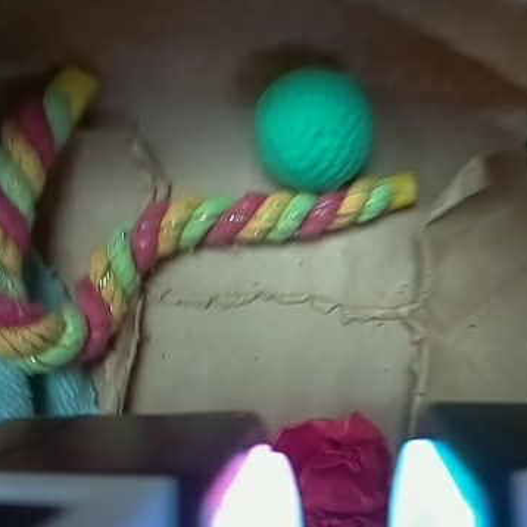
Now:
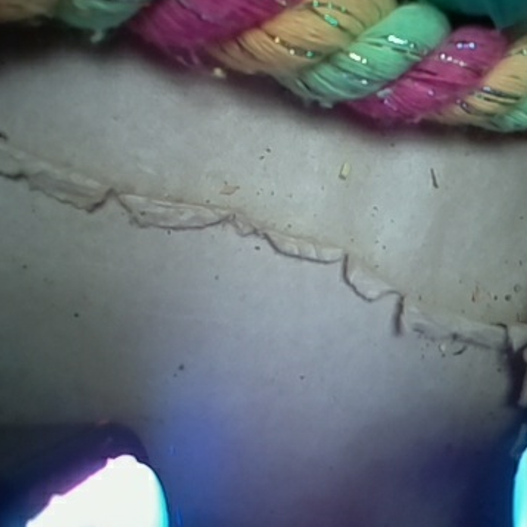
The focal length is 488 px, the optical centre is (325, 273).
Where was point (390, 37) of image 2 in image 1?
[290, 214]
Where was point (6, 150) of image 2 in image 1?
[172, 296]
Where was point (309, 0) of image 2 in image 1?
[257, 212]
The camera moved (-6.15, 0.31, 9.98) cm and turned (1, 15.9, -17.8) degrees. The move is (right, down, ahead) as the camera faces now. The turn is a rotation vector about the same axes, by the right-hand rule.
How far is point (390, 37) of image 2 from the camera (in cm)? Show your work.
In image 1: (290, 214)
Lens distortion: small
Corrected for the turn = (290, 214) rotated by (-1, -15.9, 17.8) degrees = (170, 190)
Parallax in x = 170 - 390 = -220 px
Pixels from centre = 170 - 325 = -155 px
Depth = (focal length · move right - pixels from centre · move ahead) / parallax = (488 · (-6.15) - (-155) · 9.98) / (-220) = (-3001.2 - (-1546.9)) / (-220) = -1454.3 / (-220) = 6.6 cm
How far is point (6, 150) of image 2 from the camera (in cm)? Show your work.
In image 1: (172, 296)
Lens distortion: too large to triangulate
Estimated depth ≈ 6.4 cm
